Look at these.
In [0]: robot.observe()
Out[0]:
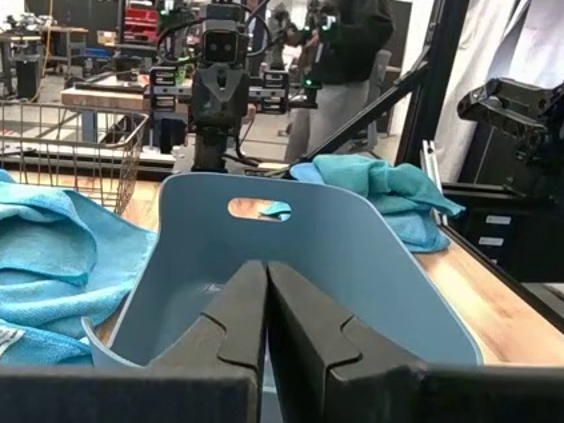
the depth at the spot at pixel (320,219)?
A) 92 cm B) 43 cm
B) 43 cm
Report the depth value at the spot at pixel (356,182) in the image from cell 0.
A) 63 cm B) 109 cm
A) 63 cm
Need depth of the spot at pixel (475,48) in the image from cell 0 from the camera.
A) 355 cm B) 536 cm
A) 355 cm
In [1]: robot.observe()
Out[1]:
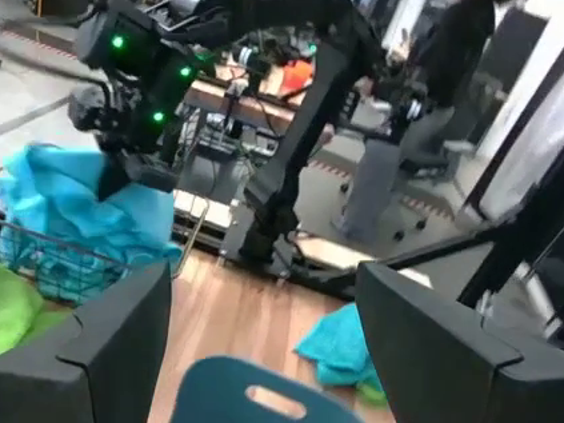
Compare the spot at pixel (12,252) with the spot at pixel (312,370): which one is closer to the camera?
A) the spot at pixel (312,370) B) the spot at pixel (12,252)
B) the spot at pixel (12,252)
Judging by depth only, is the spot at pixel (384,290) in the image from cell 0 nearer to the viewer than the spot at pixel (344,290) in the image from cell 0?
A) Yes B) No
A) Yes
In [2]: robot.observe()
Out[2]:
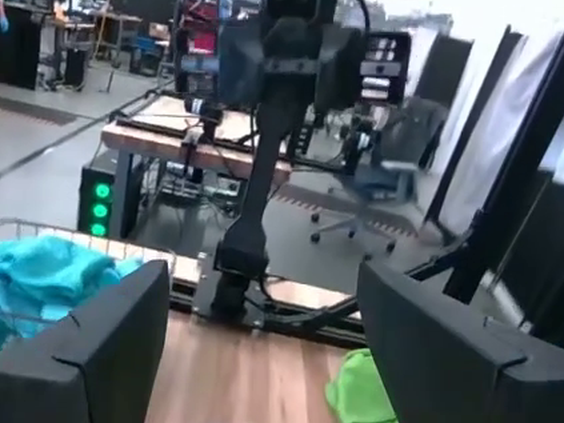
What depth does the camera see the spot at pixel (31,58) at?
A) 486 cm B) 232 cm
A) 486 cm
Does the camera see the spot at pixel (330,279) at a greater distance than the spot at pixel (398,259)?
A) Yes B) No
B) No
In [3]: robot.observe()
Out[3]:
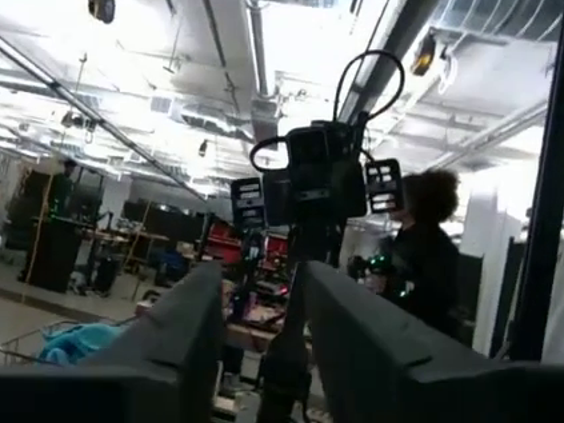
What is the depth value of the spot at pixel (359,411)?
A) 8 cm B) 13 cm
A) 8 cm
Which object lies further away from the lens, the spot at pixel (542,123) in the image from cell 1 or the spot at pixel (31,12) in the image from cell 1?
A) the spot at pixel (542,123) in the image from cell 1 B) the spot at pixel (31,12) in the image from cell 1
B) the spot at pixel (31,12) in the image from cell 1
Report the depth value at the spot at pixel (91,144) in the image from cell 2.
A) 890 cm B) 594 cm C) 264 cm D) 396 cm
D) 396 cm
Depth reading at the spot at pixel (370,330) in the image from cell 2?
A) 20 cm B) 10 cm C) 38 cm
B) 10 cm
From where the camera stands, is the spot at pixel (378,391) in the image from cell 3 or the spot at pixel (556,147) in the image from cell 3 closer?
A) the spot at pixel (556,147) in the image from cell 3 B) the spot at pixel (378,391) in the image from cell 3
B) the spot at pixel (378,391) in the image from cell 3
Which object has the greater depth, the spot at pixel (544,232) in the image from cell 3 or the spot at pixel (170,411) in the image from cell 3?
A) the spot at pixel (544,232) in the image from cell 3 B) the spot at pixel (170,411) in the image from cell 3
A) the spot at pixel (544,232) in the image from cell 3
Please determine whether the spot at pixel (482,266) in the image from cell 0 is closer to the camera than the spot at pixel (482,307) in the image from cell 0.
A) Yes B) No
B) No
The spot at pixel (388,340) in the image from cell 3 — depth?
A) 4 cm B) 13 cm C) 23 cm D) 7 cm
D) 7 cm
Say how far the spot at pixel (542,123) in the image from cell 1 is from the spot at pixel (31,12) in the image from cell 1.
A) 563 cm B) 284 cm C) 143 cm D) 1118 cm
A) 563 cm
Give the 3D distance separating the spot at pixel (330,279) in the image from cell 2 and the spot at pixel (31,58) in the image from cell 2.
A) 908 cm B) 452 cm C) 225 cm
B) 452 cm
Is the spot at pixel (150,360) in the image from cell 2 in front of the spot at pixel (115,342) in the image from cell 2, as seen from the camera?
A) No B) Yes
A) No
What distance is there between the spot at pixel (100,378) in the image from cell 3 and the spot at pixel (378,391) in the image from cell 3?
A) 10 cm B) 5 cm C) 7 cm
B) 5 cm
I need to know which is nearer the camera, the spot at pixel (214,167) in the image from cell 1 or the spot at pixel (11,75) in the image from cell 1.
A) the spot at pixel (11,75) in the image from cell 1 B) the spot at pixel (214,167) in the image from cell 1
B) the spot at pixel (214,167) in the image from cell 1
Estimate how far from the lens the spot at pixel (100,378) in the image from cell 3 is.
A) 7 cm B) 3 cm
B) 3 cm
